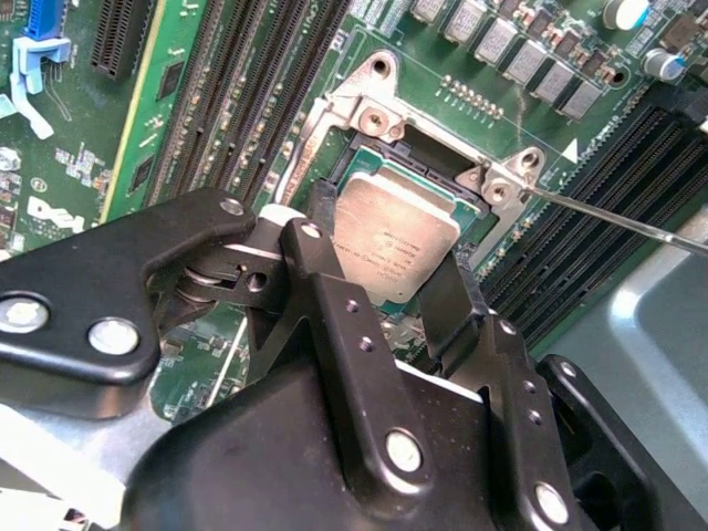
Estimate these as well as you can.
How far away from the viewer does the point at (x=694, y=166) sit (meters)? 0.139 meters.
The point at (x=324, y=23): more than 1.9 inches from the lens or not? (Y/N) Y.
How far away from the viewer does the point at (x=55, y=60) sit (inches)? 4.8 inches.
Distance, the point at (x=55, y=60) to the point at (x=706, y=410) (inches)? 8.4 inches.
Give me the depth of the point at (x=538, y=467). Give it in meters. 0.073 meters.
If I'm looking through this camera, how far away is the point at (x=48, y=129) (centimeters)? 12.2 centimeters.
